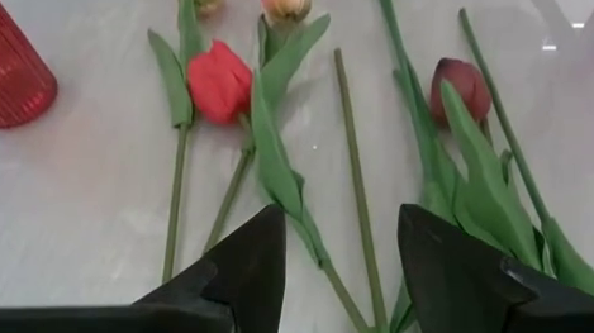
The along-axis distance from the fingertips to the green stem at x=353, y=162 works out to 11.7 centimetres.
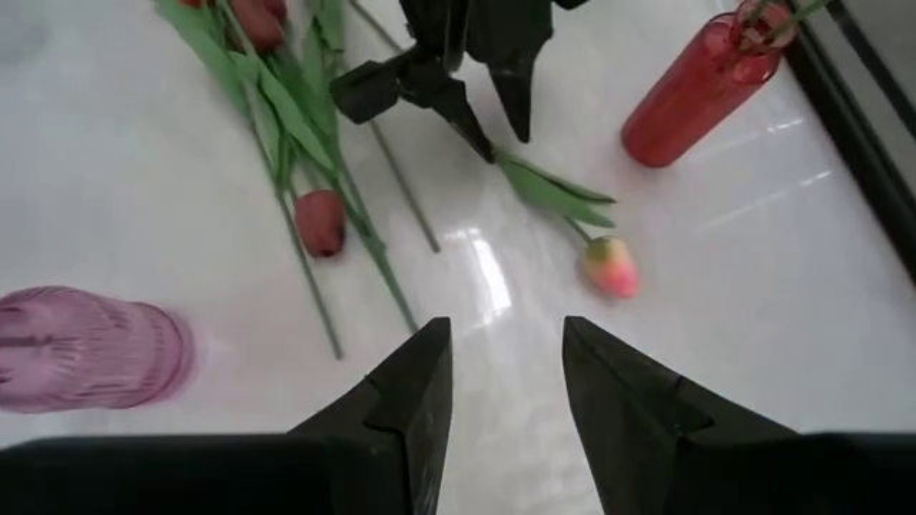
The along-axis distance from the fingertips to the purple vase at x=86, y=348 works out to 8.8 centimetres.
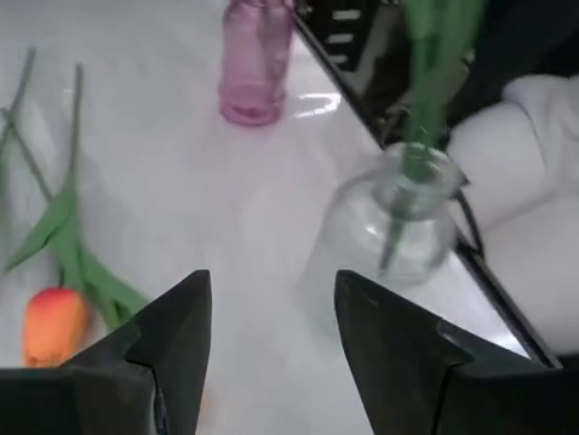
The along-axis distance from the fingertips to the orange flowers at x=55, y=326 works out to 9.0 centimetres.
